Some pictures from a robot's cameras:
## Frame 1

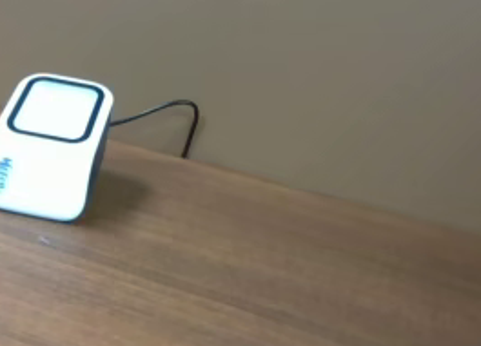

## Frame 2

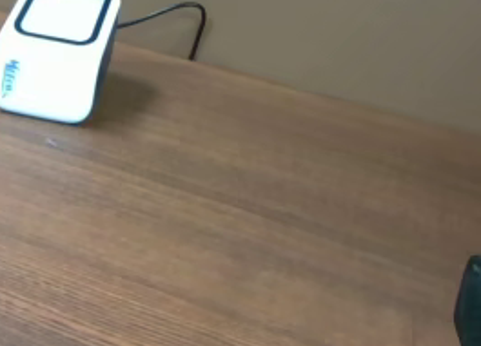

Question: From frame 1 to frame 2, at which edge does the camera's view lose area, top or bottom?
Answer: top

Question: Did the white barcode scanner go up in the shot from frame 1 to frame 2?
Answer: yes

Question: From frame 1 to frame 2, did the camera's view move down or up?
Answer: down

